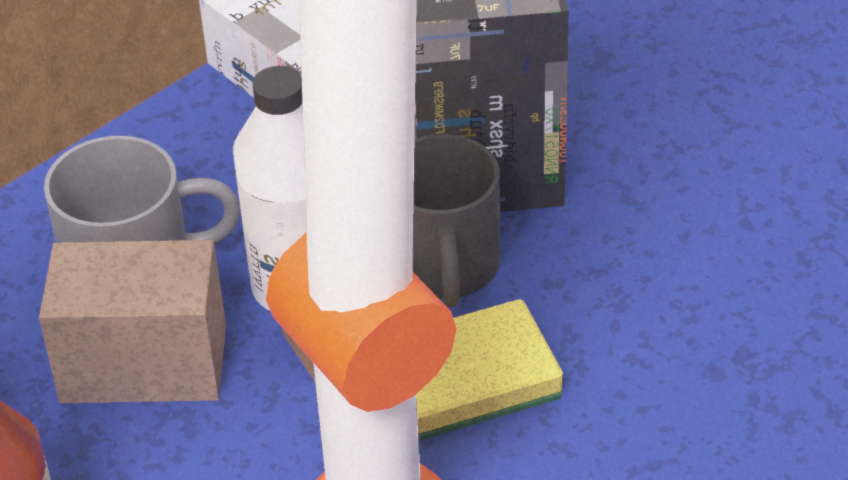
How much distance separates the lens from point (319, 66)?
0.916m

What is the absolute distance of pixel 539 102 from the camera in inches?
51.92

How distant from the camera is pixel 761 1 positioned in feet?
5.036

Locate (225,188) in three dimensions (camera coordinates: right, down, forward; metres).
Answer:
(-0.127, -0.033, 1.317)

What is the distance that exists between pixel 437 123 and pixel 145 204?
20.4 cm

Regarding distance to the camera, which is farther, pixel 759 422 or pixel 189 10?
pixel 189 10

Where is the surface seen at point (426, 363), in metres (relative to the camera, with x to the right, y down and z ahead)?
(0.001, 0.062, 1.045)

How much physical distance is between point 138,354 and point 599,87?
414 millimetres

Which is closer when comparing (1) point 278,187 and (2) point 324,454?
(2) point 324,454

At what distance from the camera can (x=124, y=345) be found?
123.9cm

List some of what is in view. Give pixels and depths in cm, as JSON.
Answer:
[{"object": "box", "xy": [498, 88], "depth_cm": 130.7}, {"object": "mug", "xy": [458, 234], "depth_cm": 129.0}]

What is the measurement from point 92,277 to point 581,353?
0.306 m

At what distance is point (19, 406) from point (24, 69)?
24.32 inches

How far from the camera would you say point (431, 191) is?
4.455ft

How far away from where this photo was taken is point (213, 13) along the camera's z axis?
145.6cm

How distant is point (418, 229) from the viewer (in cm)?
129.0

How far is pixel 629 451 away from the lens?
123.7cm

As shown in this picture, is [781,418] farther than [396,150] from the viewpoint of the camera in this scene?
Yes
